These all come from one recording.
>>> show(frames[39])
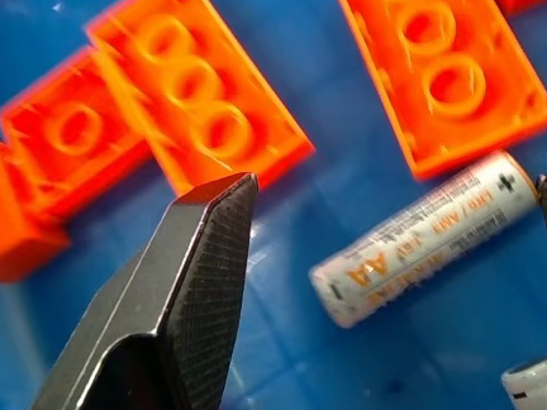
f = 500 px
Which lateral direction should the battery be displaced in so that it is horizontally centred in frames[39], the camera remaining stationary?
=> Left.
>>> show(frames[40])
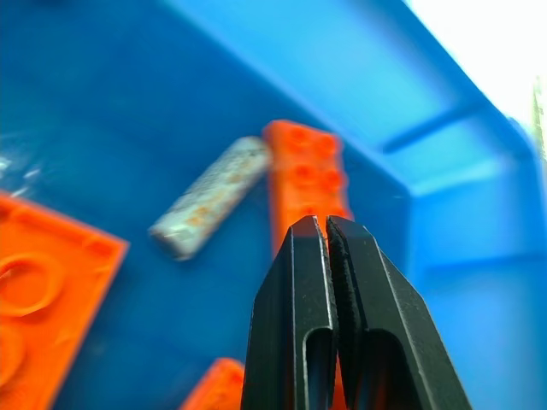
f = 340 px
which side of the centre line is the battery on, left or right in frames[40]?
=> Left.
